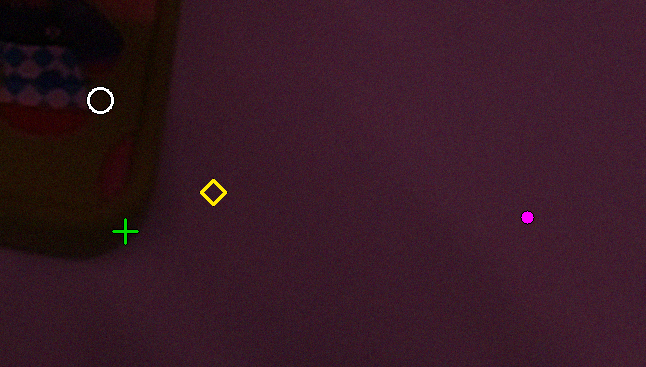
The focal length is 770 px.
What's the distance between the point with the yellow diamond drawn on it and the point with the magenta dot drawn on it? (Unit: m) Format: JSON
{"answer_m": 0.079}
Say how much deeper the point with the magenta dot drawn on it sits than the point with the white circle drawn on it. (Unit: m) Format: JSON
{"answer_m": 0.040}
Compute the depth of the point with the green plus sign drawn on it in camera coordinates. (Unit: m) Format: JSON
{"answer_m": 0.152}
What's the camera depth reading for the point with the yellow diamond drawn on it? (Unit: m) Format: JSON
{"answer_m": 0.171}
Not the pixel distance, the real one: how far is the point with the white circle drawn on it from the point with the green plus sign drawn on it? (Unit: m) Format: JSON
{"answer_m": 0.029}
